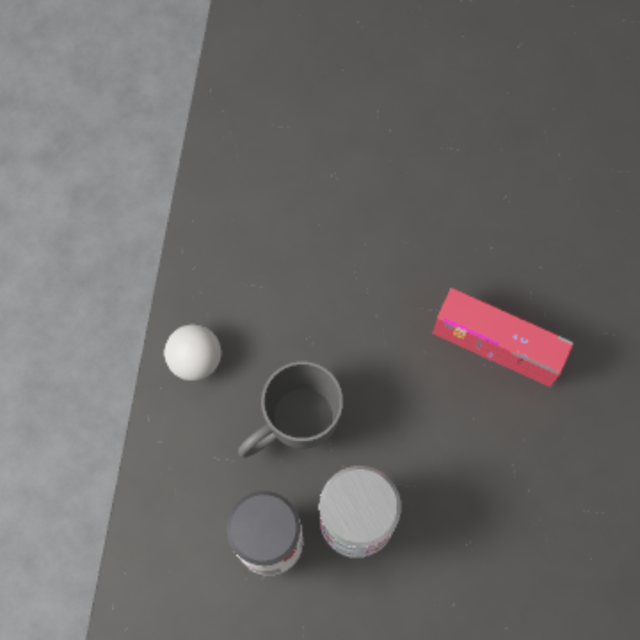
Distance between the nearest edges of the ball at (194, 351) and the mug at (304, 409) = 0.06 meters
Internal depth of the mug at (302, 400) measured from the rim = 0.07 meters
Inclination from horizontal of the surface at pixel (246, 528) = 0°
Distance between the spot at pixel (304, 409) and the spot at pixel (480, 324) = 0.20 meters
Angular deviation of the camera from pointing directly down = 17°
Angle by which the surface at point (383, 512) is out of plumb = 90°
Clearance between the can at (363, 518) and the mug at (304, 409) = 0.04 meters
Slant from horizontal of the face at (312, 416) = 0°
